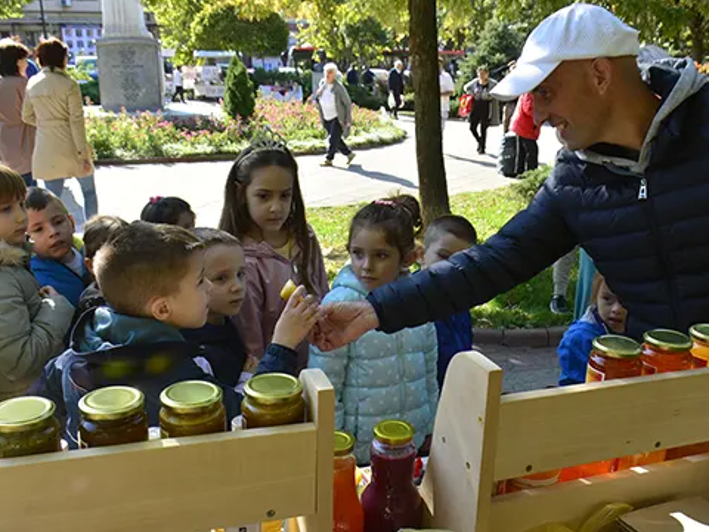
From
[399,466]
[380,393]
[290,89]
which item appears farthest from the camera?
[290,89]

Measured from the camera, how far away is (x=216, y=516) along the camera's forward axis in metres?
1.06

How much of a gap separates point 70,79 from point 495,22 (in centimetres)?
2110

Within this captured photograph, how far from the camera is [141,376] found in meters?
1.73

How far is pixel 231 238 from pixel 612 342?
1.72 m

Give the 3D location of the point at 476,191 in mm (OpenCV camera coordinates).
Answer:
(1898, -1161, 10483)

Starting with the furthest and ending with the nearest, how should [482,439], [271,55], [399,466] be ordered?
[271,55] → [399,466] → [482,439]

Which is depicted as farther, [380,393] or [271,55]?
[271,55]

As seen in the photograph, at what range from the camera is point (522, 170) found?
1036 centimetres

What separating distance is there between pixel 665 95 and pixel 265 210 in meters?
1.96

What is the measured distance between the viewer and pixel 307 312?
5.90ft

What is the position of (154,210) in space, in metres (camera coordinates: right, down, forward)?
(-0.99, -0.27, 3.40)

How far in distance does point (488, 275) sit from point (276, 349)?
69cm

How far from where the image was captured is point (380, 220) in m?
2.90

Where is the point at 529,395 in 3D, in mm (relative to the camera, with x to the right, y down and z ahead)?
(305, 225, 1176)

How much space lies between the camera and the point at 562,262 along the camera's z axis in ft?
18.7

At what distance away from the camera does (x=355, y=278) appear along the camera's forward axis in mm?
2781

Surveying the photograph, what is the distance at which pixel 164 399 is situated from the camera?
109 cm

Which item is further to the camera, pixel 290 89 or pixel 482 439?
pixel 290 89

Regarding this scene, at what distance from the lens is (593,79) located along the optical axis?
1.91m

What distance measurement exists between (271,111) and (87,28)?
168ft

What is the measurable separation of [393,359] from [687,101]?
1.37m
